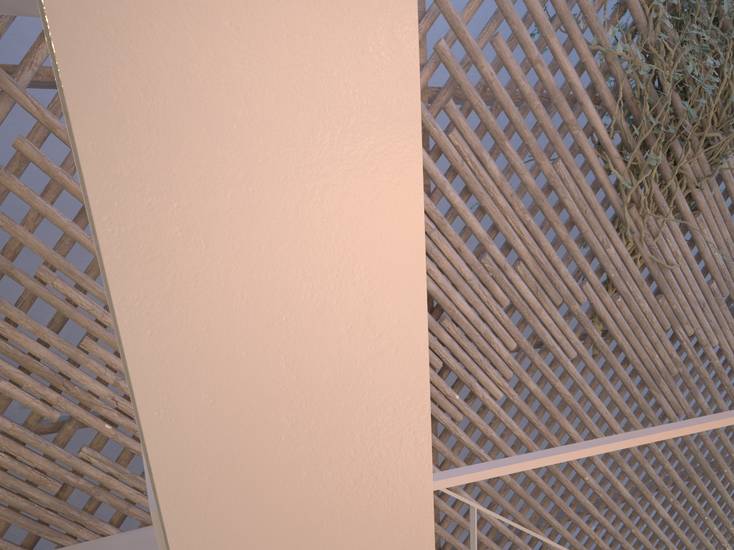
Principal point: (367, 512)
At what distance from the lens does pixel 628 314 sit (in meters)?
2.26

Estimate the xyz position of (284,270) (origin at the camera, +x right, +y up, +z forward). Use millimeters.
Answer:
(-38, 111, 271)

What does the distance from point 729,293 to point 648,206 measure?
64 cm

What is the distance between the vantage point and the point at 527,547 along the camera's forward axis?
242 centimetres

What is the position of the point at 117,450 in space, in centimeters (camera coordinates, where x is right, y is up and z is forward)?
(-131, 32, 311)

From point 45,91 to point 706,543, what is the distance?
3718 mm

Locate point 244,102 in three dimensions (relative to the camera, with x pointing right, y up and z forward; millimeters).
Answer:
(-51, 169, 243)

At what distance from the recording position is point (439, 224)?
1.79 m

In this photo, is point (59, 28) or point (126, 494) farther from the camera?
point (126, 494)

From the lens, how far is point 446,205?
3.30 m

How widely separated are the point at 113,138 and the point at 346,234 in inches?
4.0

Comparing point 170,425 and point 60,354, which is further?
point 60,354

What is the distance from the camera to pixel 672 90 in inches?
79.8

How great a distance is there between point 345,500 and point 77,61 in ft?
0.70

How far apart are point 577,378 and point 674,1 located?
1147mm

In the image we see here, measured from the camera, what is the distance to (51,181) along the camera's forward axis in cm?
137

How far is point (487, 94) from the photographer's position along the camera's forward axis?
1.83 m

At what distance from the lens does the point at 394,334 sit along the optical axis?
0.30 meters

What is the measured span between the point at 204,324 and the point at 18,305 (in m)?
1.43

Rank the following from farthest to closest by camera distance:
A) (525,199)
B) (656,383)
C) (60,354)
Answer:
(525,199) → (60,354) → (656,383)

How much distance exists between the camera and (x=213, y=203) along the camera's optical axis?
25cm

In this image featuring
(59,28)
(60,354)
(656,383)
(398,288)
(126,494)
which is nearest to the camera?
(59,28)
